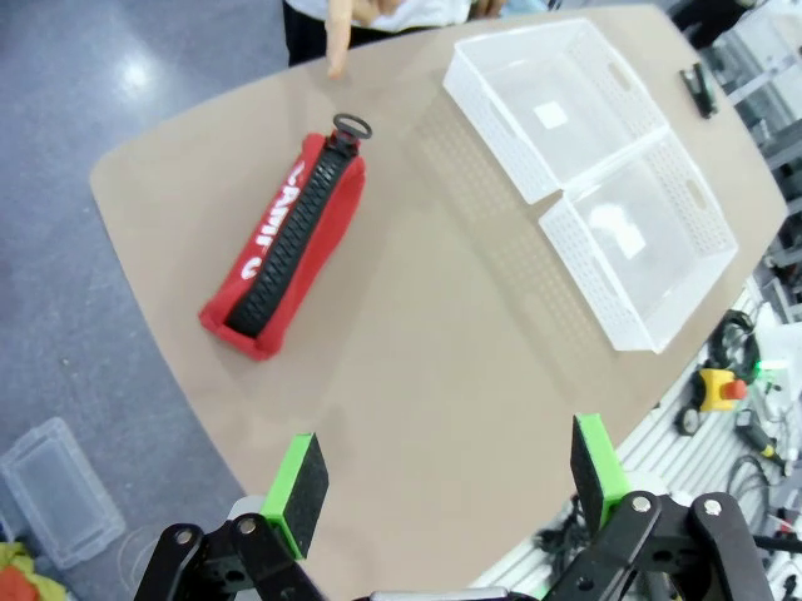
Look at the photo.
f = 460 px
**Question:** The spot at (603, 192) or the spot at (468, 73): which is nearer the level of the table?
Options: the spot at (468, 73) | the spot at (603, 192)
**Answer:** the spot at (603, 192)

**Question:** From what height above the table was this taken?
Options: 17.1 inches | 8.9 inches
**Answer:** 17.1 inches

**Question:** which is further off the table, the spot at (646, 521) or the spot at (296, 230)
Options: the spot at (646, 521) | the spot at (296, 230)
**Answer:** the spot at (646, 521)

